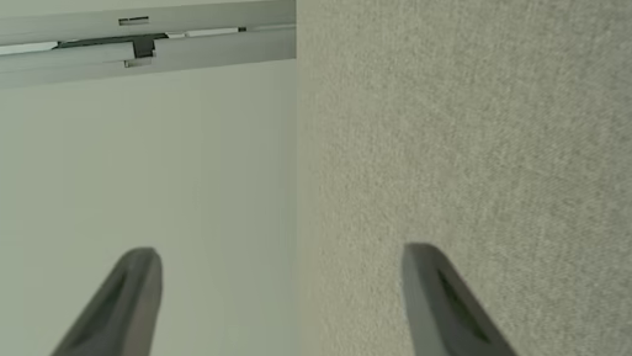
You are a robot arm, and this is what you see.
Query: How far does the spot at (127, 171) lie from the point of view of this shot?
Result: It's about 72.1 cm away.
Query: Work out how far the spot at (312, 134) is from the spot at (412, 83).
Result: About 17.4 cm.
Query: From the viewpoint of this shot, is the spot at (561, 111) under 24 cm away? Yes or no?
Result: yes
Query: Give the depth of the spot at (275, 339) relative to the camera.
Result: 92.7 cm from the camera.
Query: What is the range offset of the spot at (129, 5) behind the spot at (412, 83)?
Result: Approximately 40.4 cm.
